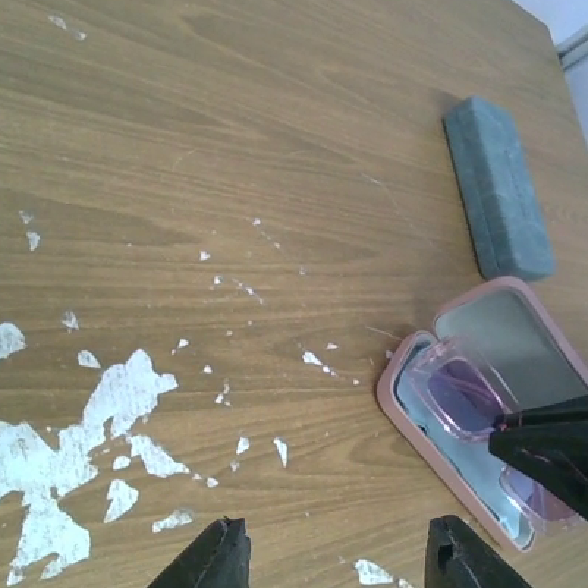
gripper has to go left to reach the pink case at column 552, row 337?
no
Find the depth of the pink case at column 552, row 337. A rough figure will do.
36 cm
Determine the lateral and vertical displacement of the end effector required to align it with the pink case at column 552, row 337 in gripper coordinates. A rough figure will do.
right 14 cm, down 8 cm
